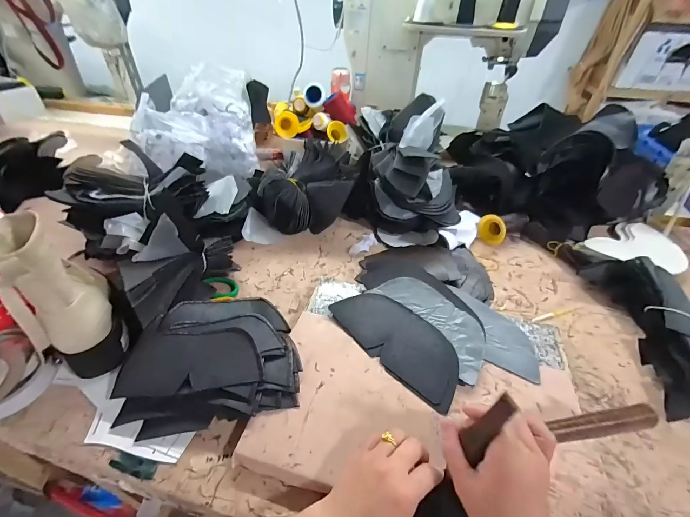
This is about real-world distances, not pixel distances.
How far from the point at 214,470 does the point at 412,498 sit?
222 millimetres

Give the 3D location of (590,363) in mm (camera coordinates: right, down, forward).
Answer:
(368, 157, 464)

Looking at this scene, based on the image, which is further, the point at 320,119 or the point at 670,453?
the point at 320,119

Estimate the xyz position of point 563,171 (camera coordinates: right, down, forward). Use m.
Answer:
(0.457, -0.182, 0.646)

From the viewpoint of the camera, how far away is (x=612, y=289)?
1.791 feet

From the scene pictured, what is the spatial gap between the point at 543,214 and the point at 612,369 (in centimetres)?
34.1

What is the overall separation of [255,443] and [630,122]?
36.95 inches

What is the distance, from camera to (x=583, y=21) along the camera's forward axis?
5.276 feet

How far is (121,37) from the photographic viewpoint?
0.73 meters

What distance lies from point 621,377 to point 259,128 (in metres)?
1.00

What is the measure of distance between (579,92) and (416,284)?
1.93 meters

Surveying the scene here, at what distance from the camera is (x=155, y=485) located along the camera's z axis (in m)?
0.34

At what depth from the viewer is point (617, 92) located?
1581 mm

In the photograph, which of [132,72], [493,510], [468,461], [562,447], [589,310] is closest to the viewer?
[493,510]

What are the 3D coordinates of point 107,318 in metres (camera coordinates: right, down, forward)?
(-0.336, 0.085, 0.438)

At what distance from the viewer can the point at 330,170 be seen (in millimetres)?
663

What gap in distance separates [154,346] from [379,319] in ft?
1.05

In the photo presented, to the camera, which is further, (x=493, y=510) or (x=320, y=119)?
(x=320, y=119)

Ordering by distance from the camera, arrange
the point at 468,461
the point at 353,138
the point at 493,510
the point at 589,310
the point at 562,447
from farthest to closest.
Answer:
1. the point at 353,138
2. the point at 589,310
3. the point at 562,447
4. the point at 468,461
5. the point at 493,510

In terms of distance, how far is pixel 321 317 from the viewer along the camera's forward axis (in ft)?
1.61

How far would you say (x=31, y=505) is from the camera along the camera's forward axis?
0.92 metres

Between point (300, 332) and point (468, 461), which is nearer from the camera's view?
point (468, 461)

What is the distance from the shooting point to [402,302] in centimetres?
49.8
